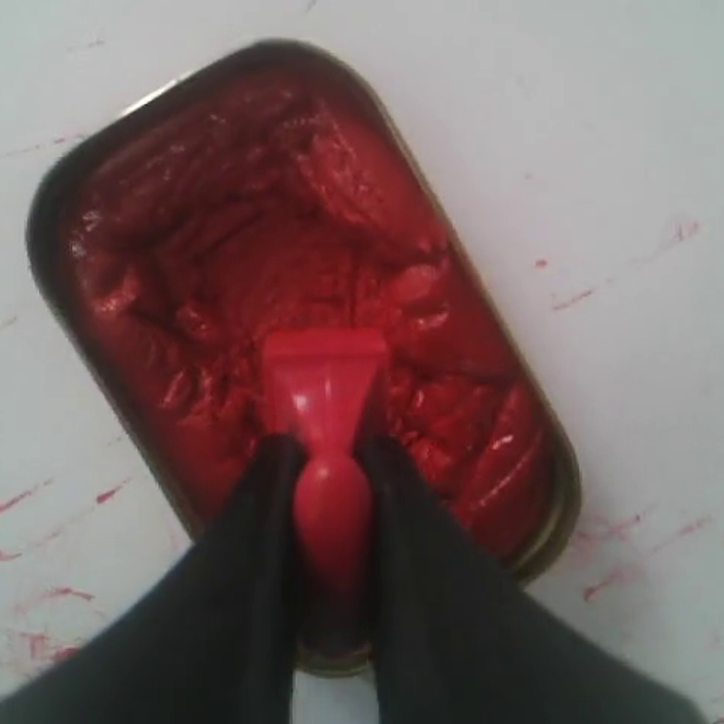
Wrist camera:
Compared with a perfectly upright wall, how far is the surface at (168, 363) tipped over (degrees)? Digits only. 69
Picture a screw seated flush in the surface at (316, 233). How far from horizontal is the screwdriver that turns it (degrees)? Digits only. 64
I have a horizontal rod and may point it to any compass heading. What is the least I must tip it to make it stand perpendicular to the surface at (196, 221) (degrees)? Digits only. 62
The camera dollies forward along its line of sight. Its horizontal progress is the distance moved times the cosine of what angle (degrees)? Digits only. 83
